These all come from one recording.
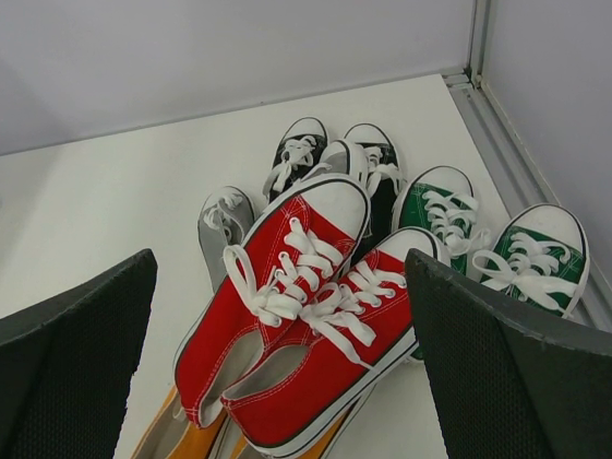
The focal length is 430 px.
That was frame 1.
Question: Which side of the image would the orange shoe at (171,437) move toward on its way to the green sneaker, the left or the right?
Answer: right

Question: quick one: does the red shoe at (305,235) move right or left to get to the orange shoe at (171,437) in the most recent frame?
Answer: left

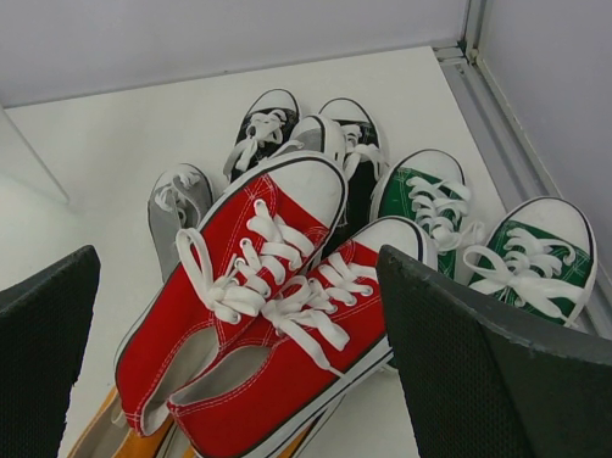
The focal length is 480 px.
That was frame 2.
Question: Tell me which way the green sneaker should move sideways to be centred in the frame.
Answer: left

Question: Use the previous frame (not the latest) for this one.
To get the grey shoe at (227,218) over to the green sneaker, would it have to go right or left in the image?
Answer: right

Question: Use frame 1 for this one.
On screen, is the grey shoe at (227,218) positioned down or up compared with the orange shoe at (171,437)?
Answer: up

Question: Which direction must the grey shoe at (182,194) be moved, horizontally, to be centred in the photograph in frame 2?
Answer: right

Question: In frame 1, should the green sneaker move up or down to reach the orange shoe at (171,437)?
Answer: down

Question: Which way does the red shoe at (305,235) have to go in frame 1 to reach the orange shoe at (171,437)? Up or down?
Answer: down

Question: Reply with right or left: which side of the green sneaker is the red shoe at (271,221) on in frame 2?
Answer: left

